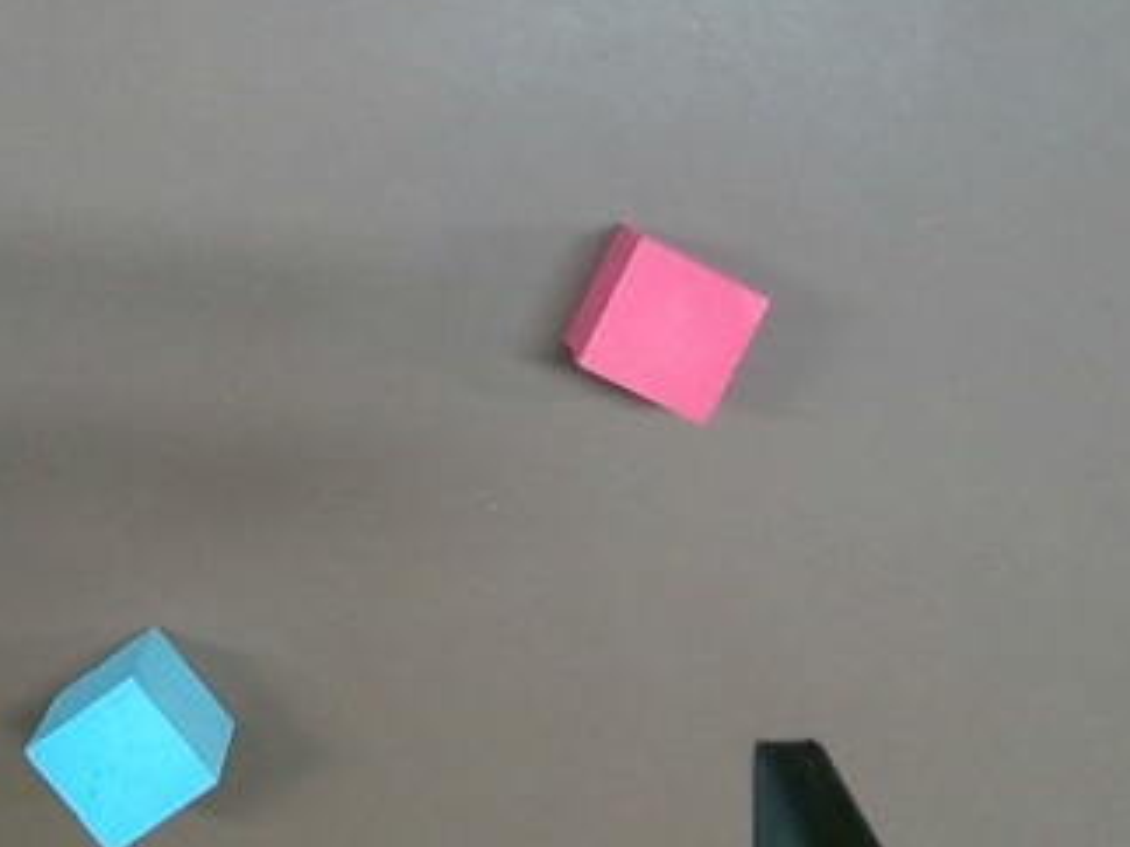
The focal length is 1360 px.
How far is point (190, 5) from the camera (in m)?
0.591
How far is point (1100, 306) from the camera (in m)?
0.611
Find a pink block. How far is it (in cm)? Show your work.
Location: (662, 330)
Edge pixels: (629, 391), (695, 264)
Apparent span = √((695 - 629)² + (391 - 264)²) = 143 px
Actual span ≈ 5.8 cm
Depth = focal length · actual span / apparent span = 1360 · 5.8 / 143 = 55.2 cm
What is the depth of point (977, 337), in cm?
61.3
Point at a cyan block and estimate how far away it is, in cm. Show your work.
Location: (134, 743)
Edge pixels: (64, 798), (204, 687)
Apparent span = √((204 - 64)² + (798 - 687)²) = 179 px
Actual span ≈ 7.4 cm
Depth = focal length · actual span / apparent span = 1360 · 7.4 / 179 = 56.2 cm
